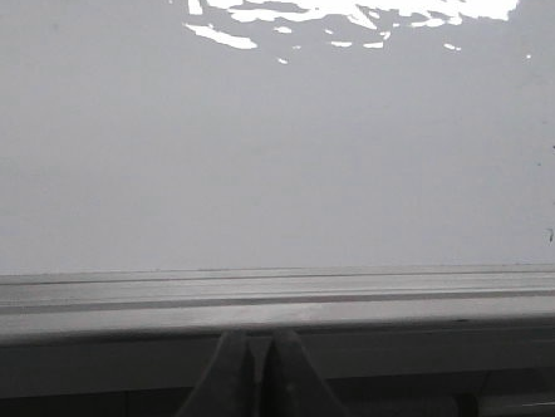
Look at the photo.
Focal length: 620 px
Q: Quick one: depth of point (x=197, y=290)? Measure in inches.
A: 7.4 in
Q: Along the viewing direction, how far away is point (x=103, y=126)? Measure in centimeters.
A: 19.5 cm
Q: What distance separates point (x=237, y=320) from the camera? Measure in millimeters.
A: 186 mm
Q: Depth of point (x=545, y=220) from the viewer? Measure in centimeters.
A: 22.4 cm
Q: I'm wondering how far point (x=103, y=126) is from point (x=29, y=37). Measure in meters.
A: 0.036 m
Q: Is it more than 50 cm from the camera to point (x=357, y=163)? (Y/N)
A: N
